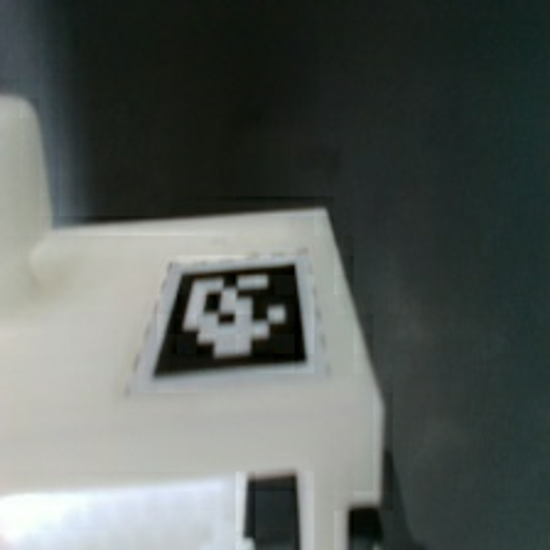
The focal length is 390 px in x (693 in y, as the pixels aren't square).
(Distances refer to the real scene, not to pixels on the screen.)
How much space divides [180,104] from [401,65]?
0.071 metres

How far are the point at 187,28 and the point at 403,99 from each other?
70 mm

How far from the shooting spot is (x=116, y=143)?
0.416ft

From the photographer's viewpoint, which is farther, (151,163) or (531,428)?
(531,428)

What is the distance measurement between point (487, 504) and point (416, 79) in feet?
0.351

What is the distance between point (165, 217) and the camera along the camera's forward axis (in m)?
0.133

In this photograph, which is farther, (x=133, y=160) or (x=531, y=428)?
(x=531, y=428)

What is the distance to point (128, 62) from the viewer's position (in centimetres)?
12.2

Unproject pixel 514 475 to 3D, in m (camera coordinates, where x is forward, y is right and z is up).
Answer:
(0.161, 0.097, -0.048)

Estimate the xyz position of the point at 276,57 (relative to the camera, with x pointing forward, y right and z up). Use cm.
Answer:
(12.3, -0.1, 3.8)

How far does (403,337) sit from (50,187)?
12.7cm

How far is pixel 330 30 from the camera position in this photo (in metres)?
0.121

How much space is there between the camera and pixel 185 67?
12.2 cm

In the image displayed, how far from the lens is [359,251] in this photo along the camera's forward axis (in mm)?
138

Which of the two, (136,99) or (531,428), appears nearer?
(136,99)

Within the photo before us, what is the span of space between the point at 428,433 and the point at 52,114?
150mm

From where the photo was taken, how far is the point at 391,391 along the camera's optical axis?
15.0cm

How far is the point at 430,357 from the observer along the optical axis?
14.8 centimetres

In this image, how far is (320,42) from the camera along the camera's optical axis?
122 mm

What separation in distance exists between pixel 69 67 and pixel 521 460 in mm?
186

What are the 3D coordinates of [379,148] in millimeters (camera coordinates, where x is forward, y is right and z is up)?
(130, 34, 23)
